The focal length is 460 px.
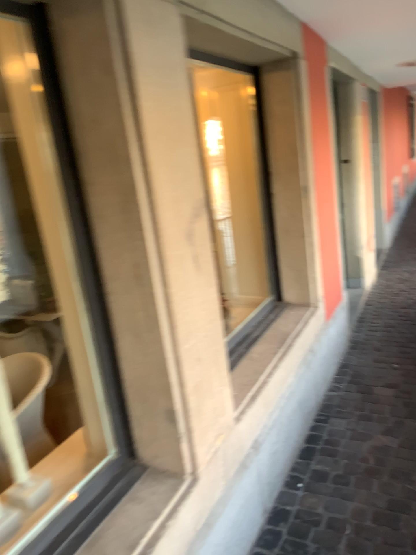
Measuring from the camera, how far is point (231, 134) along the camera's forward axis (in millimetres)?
2709

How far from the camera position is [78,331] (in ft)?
4.77

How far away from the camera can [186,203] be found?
4.51 ft

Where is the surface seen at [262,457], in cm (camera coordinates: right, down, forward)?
(22, 75, 188)

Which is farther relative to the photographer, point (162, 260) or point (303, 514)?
point (303, 514)

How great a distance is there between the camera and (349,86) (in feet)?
13.5

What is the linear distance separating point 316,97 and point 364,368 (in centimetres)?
174

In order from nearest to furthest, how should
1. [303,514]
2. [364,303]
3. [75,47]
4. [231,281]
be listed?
[75,47], [303,514], [231,281], [364,303]

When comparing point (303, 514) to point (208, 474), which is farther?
point (303, 514)

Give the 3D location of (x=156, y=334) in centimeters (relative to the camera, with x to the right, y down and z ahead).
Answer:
(-15, 16, 130)

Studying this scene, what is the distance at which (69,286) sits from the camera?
54.4 inches

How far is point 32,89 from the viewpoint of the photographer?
4.05 ft

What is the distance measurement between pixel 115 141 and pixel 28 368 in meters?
2.23

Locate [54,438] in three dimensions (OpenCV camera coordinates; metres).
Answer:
(-1.01, 1.06, 2.99)

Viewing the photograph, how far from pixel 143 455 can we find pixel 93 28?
1227mm

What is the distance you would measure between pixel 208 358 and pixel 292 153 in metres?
1.47

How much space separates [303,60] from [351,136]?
1860 millimetres

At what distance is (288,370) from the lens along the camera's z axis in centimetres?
224

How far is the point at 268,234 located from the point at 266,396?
1.10 m

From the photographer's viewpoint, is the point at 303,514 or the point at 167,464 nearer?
the point at 167,464

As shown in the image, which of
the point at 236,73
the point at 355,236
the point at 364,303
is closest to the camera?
the point at 236,73

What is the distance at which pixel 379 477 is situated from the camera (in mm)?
2014

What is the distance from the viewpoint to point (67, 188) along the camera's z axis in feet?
4.17
